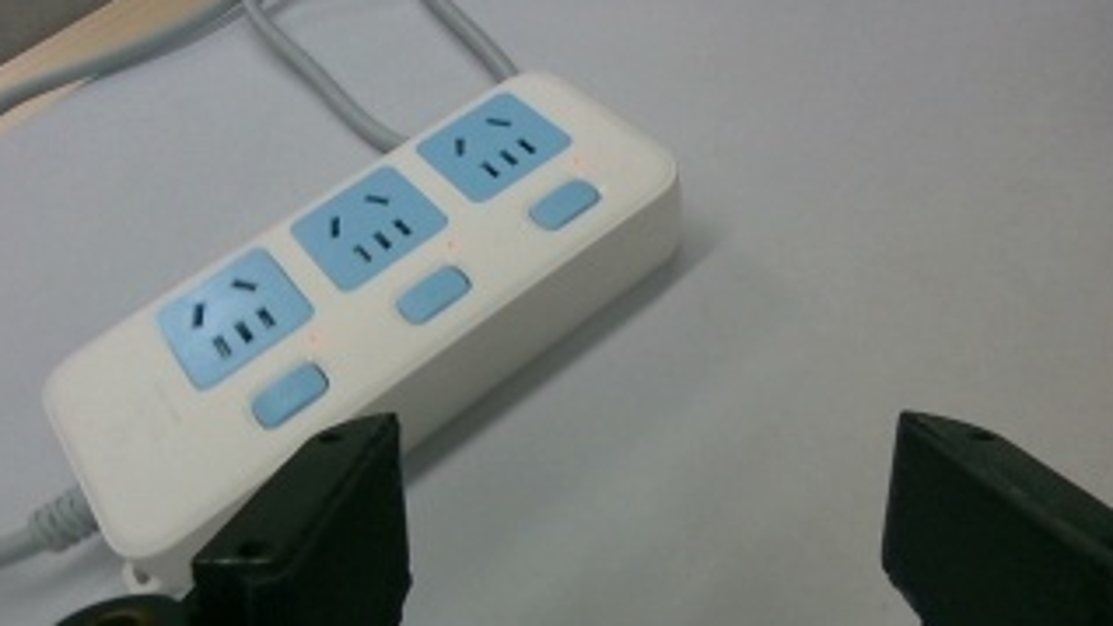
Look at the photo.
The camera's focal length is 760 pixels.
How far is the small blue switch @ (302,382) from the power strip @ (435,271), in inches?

1.7 inches.

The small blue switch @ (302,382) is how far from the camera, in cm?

18.2 centimetres.

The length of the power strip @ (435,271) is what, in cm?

16.5 centimetres.

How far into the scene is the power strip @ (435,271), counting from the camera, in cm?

19.4 centimetres.

